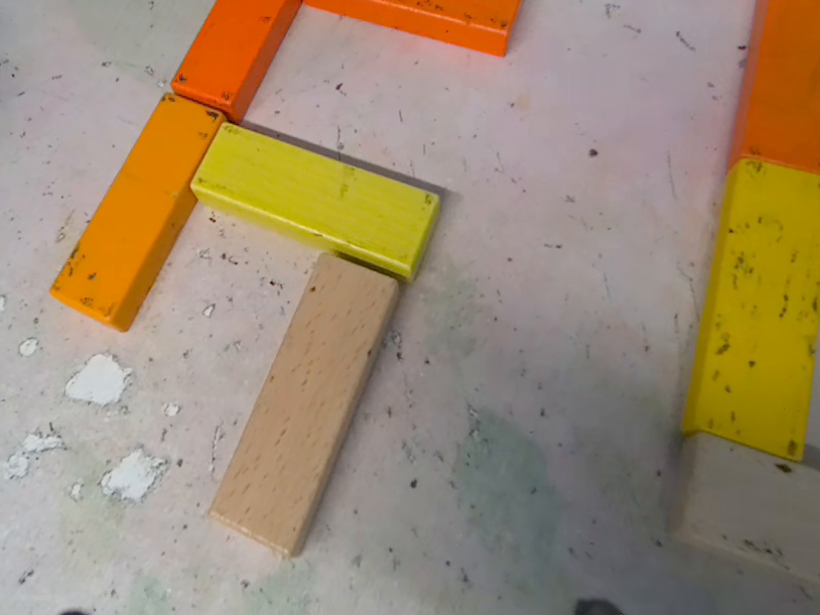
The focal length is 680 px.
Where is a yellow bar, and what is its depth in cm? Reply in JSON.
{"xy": [747, 398], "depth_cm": 20.4}
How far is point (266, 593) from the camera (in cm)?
21.7
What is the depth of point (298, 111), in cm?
28.2
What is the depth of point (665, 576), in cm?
20.3
